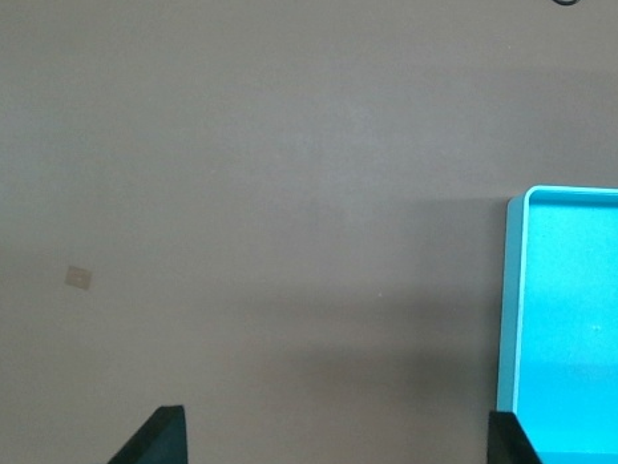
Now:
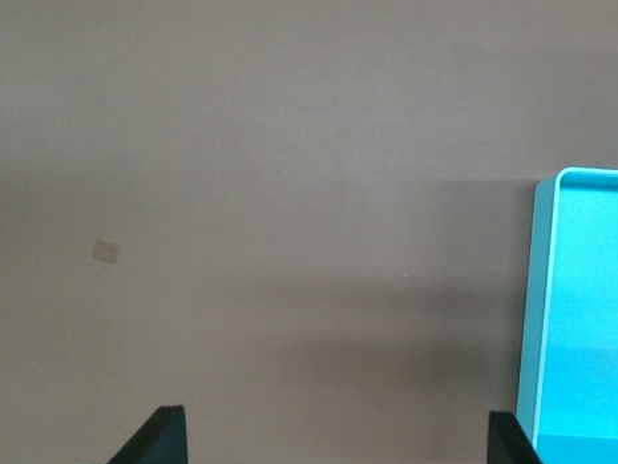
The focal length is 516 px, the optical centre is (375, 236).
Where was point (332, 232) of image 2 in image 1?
[308, 252]
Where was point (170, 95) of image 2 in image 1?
[144, 118]
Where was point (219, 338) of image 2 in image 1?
[196, 361]
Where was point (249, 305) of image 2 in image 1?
[225, 327]
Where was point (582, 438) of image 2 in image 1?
[561, 453]
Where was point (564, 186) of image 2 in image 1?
[533, 203]
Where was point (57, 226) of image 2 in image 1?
[30, 252]
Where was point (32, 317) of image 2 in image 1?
[4, 344]
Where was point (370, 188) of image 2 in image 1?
[344, 208]
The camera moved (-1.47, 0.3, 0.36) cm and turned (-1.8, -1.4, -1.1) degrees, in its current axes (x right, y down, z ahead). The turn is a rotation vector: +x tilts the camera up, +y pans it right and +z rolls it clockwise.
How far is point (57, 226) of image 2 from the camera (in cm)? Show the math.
Match in image 1: (30, 252)
Lens distortion: small
With the camera's turn undone = (30, 252) rotated by (1.8, 1.4, 1.1) degrees = (48, 229)
Parallax in x = 48 - 57 = -9 px, too small to triangulate
Depth by eye ≈ 60.2 cm
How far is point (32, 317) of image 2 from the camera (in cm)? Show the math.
Match in image 1: (4, 344)
Lens distortion: small
With the camera's turn undone = (4, 344) rotated by (1.8, 1.4, 1.1) degrees = (23, 319)
Parallax in x = 23 - 32 = -9 px, too small to triangulate
Depth by eye ≈ 61.2 cm
